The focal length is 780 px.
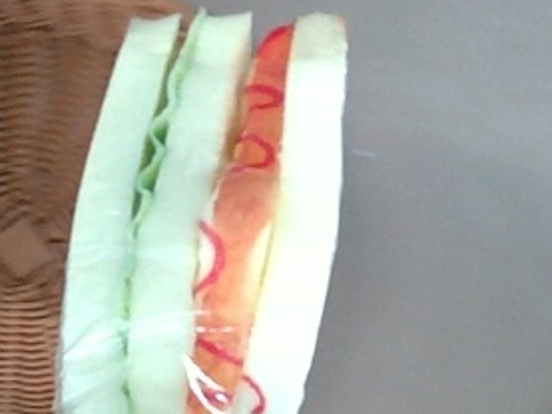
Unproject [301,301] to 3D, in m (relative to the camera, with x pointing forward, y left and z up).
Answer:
(0.138, -0.004, -0.017)

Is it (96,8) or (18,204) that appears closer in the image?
(96,8)

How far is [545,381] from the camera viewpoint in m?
0.422

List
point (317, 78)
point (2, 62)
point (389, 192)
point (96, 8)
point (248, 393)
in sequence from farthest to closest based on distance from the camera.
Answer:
1. point (389, 192)
2. point (2, 62)
3. point (96, 8)
4. point (317, 78)
5. point (248, 393)

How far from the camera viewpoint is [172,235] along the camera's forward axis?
0.458 ft

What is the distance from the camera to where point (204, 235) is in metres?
0.139

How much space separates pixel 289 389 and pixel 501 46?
11.46 inches

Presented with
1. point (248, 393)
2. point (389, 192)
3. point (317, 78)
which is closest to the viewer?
point (248, 393)

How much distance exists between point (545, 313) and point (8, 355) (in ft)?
0.933

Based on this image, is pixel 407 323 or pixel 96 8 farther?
pixel 407 323

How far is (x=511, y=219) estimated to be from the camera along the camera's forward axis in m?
0.401

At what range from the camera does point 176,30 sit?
0.173 m

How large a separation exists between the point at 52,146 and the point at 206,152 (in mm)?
250

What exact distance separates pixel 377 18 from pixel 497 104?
73 mm

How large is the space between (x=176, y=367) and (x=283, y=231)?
32 millimetres

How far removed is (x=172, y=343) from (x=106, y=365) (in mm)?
12

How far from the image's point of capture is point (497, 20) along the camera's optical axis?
0.377 meters

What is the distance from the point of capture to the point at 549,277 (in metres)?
0.408

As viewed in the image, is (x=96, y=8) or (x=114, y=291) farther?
(x=96, y=8)

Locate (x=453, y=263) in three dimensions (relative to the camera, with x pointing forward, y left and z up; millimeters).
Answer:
(407, -92, -30)

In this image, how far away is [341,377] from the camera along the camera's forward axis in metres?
0.423

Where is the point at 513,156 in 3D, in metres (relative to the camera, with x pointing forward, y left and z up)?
(0.393, -0.118, 0.026)

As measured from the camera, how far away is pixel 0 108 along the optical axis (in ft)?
1.230
